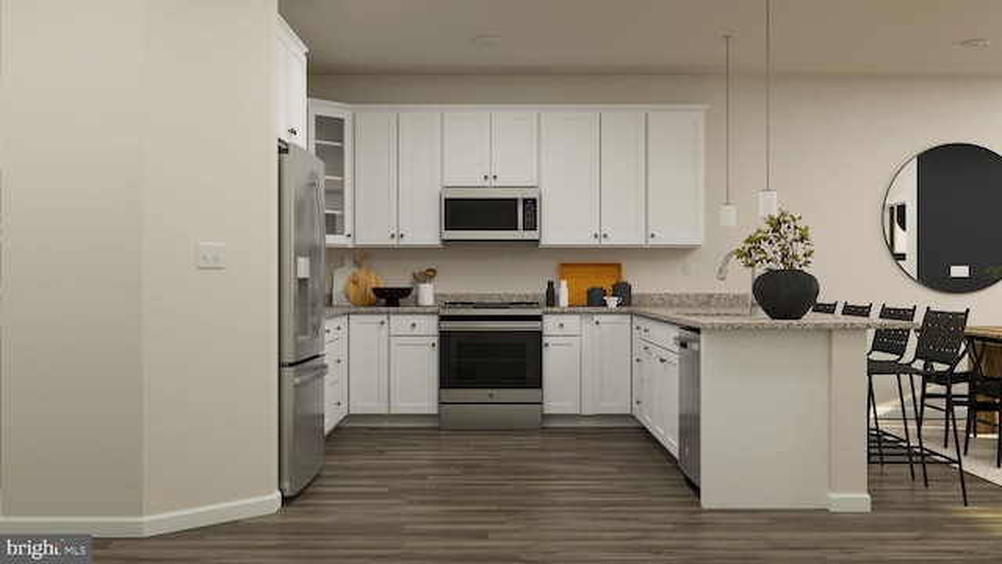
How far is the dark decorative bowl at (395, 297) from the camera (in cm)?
650.0
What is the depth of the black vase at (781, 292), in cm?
413.7
